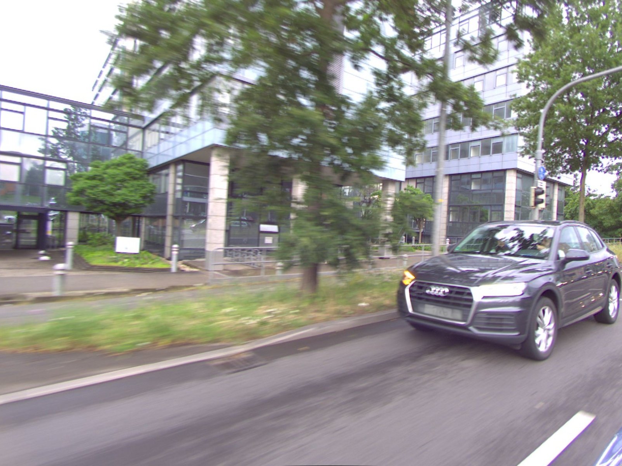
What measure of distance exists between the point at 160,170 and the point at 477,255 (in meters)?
27.2

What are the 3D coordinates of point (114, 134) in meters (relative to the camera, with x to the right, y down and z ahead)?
(-14.97, -7.21, 30.21)

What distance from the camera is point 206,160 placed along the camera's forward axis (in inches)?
974

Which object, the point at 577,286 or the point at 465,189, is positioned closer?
the point at 577,286

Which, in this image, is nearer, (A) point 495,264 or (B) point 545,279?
(B) point 545,279

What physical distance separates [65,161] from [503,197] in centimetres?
3797

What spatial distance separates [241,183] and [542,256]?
5.41 m

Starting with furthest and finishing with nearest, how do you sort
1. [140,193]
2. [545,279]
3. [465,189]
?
[465,189] → [140,193] → [545,279]

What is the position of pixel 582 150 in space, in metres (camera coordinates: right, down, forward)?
(11.63, -3.40, 15.93)

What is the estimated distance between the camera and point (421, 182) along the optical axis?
47.2 meters

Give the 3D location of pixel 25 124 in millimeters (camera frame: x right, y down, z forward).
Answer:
(-22683, -8384, 31898)

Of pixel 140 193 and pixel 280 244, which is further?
pixel 140 193

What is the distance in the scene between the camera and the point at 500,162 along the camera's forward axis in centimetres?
3756

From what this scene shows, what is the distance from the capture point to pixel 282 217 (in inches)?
312

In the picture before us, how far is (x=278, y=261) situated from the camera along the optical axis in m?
5.70

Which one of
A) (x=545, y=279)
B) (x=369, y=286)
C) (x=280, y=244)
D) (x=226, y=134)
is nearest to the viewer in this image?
(x=545, y=279)

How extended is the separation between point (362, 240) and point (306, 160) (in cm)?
161

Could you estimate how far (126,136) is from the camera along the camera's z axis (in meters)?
30.7

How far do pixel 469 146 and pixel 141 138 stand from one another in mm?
34620

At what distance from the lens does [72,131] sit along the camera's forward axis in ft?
93.9

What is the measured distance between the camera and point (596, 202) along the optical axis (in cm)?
5312

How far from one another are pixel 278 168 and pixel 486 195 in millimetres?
37480

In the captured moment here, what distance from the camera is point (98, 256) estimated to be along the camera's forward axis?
2053cm
